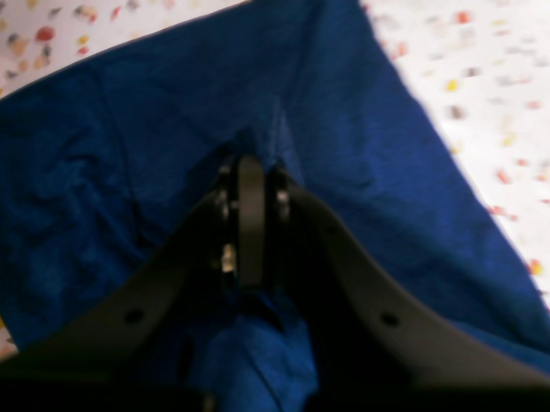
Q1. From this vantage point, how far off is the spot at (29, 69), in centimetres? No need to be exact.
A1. 22 cm

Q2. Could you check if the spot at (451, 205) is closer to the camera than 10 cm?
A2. No

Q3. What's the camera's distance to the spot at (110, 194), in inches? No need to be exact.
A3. 8 in

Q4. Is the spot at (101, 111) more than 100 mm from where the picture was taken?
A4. Yes

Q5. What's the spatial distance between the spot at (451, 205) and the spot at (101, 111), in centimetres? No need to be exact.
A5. 25 cm

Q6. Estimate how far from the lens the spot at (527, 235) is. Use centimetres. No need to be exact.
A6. 24 cm

